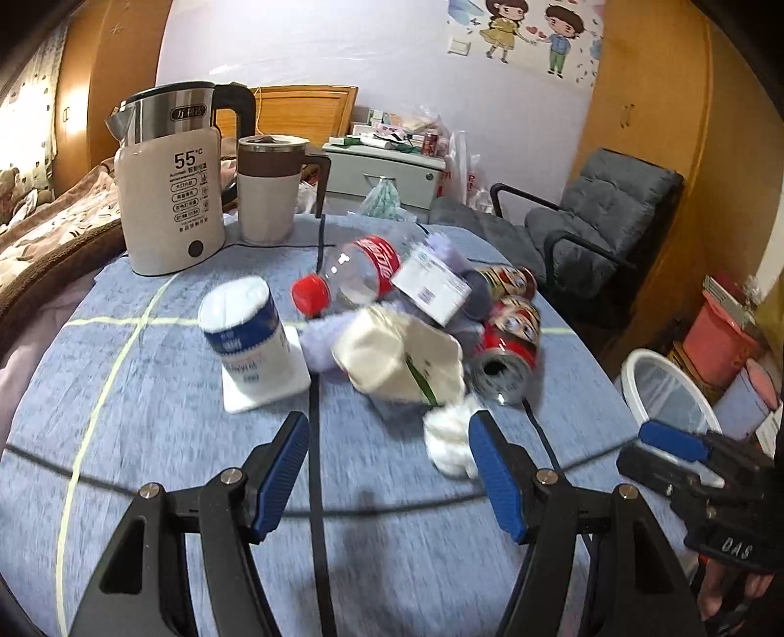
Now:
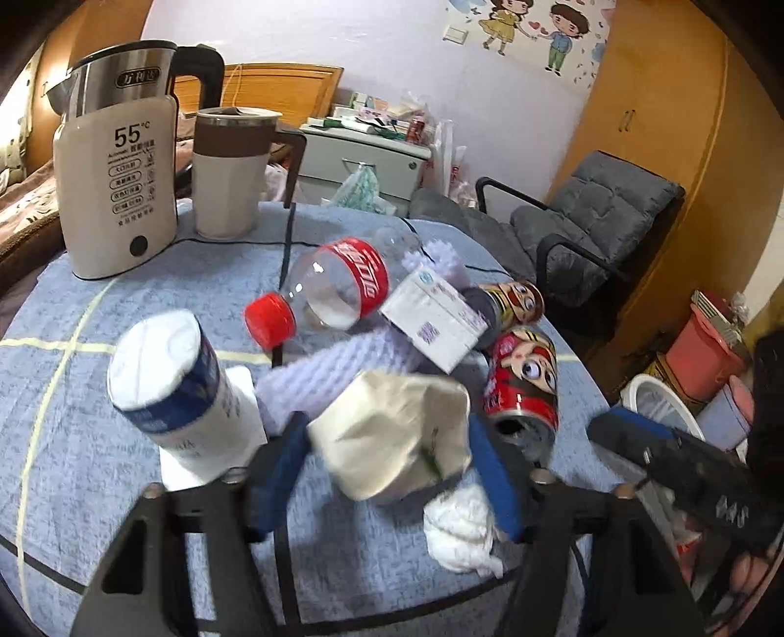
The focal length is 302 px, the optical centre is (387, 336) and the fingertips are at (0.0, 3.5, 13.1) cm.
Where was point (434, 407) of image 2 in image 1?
[423, 336]
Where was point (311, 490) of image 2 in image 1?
[339, 407]
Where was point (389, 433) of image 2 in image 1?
[385, 344]
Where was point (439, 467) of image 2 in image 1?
[433, 390]
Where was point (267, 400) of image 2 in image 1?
[309, 342]
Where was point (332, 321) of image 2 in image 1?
[359, 300]
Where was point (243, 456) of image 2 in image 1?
[291, 384]
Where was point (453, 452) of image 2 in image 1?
[446, 384]
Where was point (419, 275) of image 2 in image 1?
[418, 255]
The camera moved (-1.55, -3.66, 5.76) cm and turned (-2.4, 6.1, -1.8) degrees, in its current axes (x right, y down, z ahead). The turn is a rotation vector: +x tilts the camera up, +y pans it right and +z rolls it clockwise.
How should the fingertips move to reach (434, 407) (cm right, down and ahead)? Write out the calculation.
Same point in image 1: (423, 336)
Lens distortion: small
Corrected for the turn = (423, 336) rotated by (2.4, -6.1, 1.8) degrees = (391, 324)
Disparity in y = 324 - 407 = -83 px
Pixels from centre = 324 - 336 = -12 px
Depth = (focal length * move down - pixels from centre * move ahead) / disparity = (302 * (-3.66) - (-12) * 5.76) / (-83) = (-1105.32 - (-69.12)) / (-83) = -1036.2 / (-83) = 12.5 cm
Right of the camera = (x - centre x) * depth / focal length = (434 - 387) * 12.5 / 302 = 1.9 cm
Down from the camera = (y - centre y) * depth / focal length = (407 - 336) * 12.5 / 302 = 2.9 cm
Offset = (right, down, depth) - fingertips = (1.9, 2.9, 12.5) - (0.0, 3.5, 13.1) = (1.9, -0.6, -0.6) cm
If I closed now, would that point be between the fingertips? maybe
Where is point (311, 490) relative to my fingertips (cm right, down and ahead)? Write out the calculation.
Same point in image 1: (339, 407)
Lens distortion: too large to triangulate
Estimated depth: about 12.9 cm
Right of the camera: about -3.7 cm
Down from the camera: about 7.4 cm
Offset = (right, down, depth) - fingertips = (-3.7, 7.4, 12.9) - (0.0, 3.5, 13.1) = (-3.7, 3.9, -0.2) cm
If I closed now, would that point be between the fingertips? no
